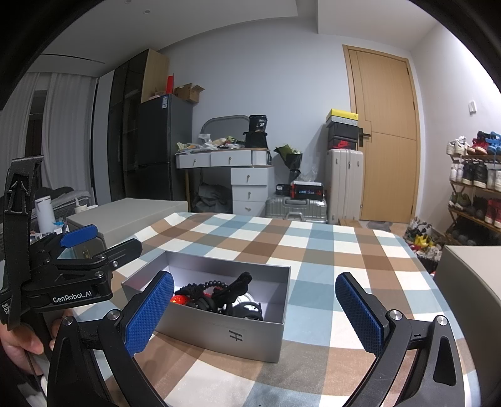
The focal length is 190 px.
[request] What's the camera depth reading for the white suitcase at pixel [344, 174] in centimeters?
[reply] 143.9 cm
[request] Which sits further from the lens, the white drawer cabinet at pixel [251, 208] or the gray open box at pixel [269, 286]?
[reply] the white drawer cabinet
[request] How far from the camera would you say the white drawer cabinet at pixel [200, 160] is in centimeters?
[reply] 174.6 cm
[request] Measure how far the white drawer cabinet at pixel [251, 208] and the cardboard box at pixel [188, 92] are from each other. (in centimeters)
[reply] 161.9 cm
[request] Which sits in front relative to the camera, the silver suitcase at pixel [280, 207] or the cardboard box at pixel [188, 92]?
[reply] the silver suitcase
